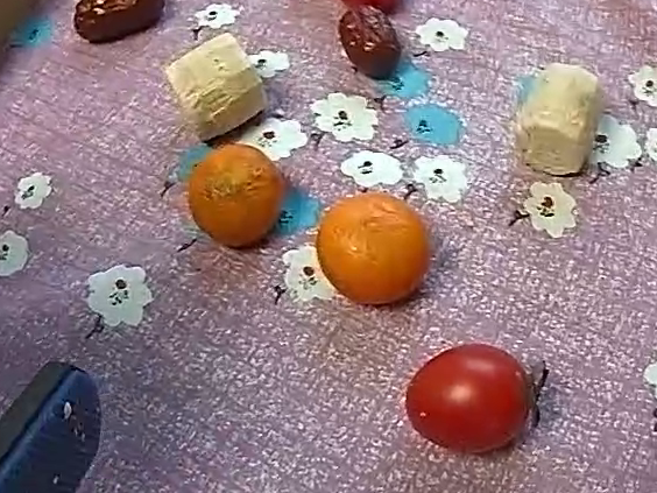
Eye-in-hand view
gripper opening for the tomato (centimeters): 3.3
